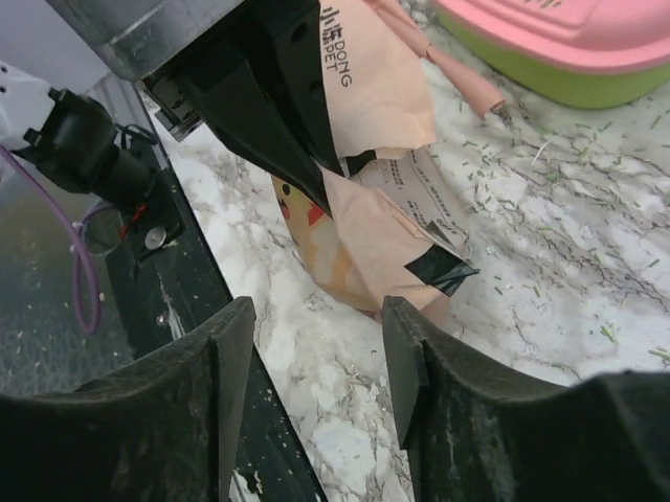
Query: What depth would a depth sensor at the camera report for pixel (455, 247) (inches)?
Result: 9.8 inches
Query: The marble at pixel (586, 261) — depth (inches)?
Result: 11.7 inches
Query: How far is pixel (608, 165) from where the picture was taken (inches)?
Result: 12.4 inches
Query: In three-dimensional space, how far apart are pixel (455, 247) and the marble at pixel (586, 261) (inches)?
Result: 4.8 inches
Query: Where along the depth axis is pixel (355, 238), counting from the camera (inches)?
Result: 7.6 inches
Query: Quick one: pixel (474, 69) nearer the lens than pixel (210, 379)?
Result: no
